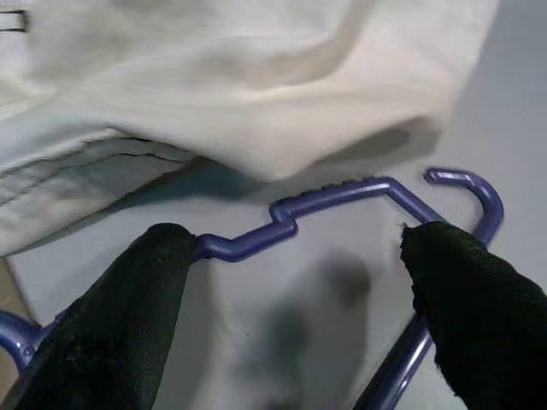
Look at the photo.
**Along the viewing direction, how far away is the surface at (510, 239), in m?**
0.127 m

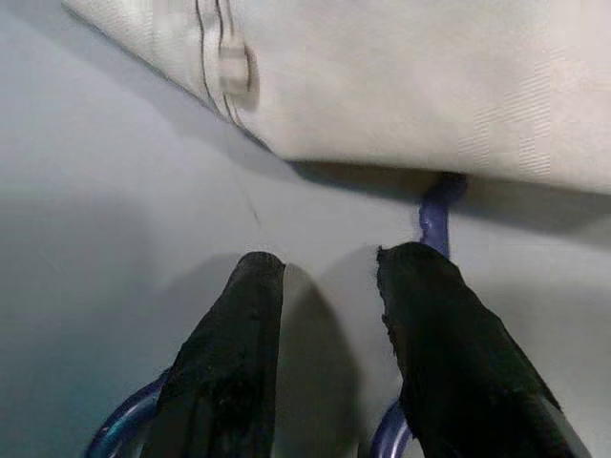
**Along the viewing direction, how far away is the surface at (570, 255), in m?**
0.111 m

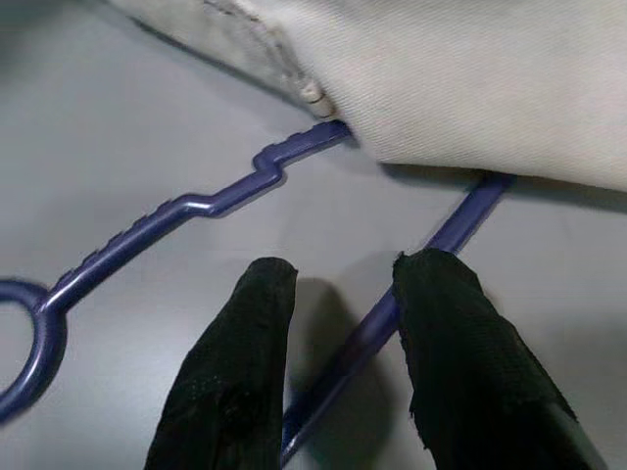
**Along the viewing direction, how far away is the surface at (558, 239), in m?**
0.116 m

